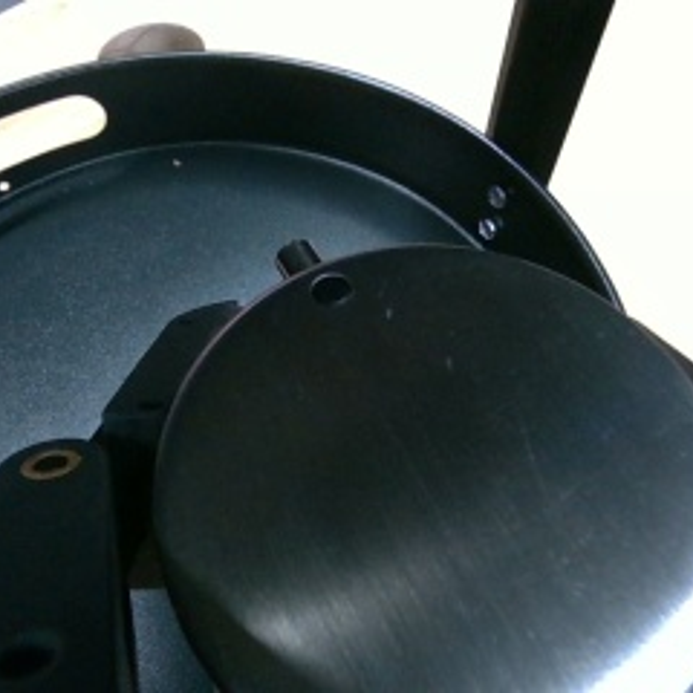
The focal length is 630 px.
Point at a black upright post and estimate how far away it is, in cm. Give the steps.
Location: (541, 73)
Opposite edges: (499, 66), (581, 93)
Size in pixels = √((581 - 499)² + (93 - 66)²) = 86 px
Actual size ≈ 2.3 cm
Distance from the camera = focal length × actual size / size in pixels = 630 × 2.3 / 86 = 16.8 cm
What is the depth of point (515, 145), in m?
0.183
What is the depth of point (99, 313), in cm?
21.0
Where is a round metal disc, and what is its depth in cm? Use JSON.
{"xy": [443, 477], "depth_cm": 6.9}
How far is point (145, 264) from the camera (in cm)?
22.0
